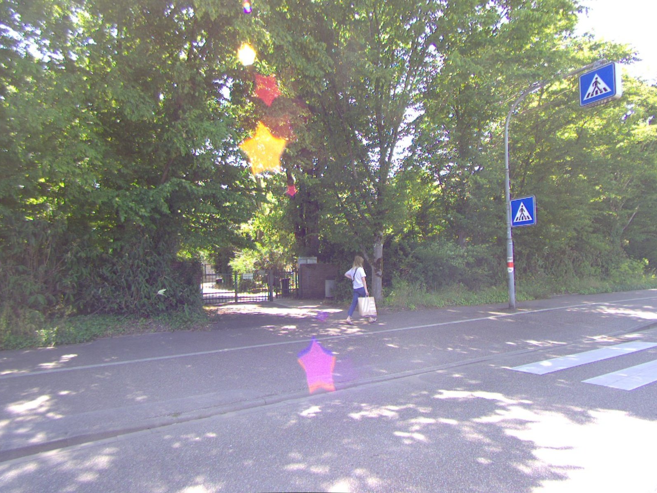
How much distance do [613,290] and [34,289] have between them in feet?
65.7

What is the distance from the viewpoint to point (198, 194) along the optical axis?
8.18 metres

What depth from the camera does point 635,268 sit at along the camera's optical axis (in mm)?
20449

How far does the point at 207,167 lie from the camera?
26.2 feet

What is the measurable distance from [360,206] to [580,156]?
402 inches

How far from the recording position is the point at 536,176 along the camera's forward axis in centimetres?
1795

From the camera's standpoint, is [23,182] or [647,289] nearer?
[23,182]

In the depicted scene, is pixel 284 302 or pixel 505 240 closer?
pixel 284 302

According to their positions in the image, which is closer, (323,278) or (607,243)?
(323,278)

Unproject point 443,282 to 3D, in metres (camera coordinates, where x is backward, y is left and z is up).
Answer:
(-14.35, -4.00, -1.20)

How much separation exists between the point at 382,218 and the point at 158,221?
6417 mm

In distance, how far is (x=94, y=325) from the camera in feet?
26.3

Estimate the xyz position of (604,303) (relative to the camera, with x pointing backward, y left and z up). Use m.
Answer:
(-12.92, -8.45, -1.68)

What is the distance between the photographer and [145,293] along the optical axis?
8.79m

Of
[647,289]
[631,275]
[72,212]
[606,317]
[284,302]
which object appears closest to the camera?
[72,212]

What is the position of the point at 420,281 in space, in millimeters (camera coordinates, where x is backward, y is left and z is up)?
(-13029, -2915, -1072)

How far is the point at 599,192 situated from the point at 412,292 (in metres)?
14.3

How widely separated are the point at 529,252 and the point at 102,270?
16690mm

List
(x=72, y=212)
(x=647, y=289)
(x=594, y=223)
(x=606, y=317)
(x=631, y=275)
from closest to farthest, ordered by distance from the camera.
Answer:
(x=72, y=212) < (x=606, y=317) < (x=647, y=289) < (x=631, y=275) < (x=594, y=223)

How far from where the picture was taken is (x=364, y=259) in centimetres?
1296

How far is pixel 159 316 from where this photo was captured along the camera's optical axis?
894cm

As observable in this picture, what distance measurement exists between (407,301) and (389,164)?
4533 millimetres

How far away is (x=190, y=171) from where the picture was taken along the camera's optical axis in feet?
32.7
